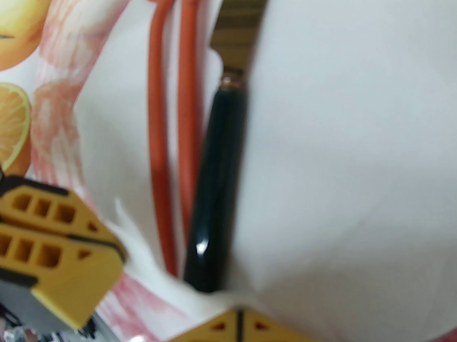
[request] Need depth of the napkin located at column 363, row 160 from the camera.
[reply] approx. 6.0 centimeters
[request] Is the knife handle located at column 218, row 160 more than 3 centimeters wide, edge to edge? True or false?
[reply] false
